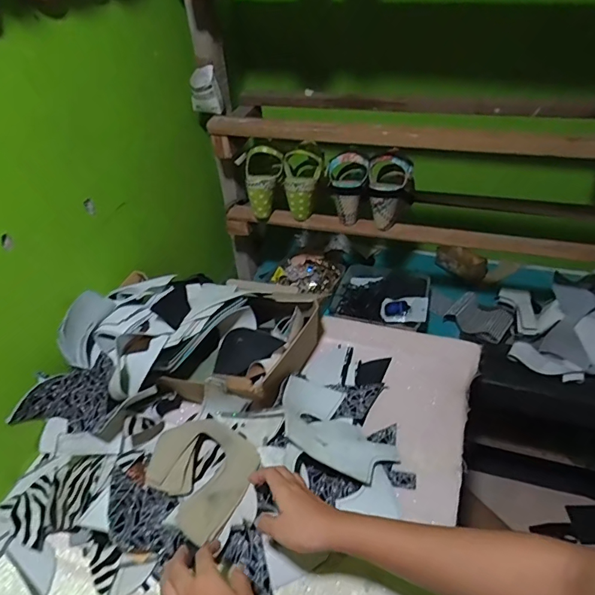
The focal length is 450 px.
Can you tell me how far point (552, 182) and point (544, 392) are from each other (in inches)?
16.52

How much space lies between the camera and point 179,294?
732mm

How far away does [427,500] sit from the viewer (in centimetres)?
61.1

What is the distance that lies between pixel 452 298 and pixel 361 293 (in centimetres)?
21.6

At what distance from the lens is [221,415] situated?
2.256 ft

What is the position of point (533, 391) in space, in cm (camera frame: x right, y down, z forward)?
(46.2, 18.5, 88.6)

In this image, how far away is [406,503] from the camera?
609 mm

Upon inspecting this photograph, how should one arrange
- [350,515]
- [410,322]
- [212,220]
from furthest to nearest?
[212,220] > [410,322] > [350,515]

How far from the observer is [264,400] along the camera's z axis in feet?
2.205

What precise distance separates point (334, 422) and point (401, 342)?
0.217 m

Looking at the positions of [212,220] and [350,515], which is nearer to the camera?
[350,515]

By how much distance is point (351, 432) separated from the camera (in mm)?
678

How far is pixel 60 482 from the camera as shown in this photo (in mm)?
634

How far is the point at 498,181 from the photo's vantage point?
97.6 centimetres

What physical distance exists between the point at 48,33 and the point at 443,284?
3.177 ft

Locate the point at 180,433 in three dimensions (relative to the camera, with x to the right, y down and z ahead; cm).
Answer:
(-16.8, 19.4, 64.9)

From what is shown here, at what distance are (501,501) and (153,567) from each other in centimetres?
119.5

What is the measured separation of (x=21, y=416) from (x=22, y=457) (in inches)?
2.79

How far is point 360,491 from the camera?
1.990 feet

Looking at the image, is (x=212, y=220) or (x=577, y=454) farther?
(x=577, y=454)

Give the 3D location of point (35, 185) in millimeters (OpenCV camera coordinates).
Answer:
(-357, -152, 617)

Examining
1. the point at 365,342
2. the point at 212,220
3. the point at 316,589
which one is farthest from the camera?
the point at 212,220

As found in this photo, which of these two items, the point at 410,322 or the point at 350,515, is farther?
the point at 410,322
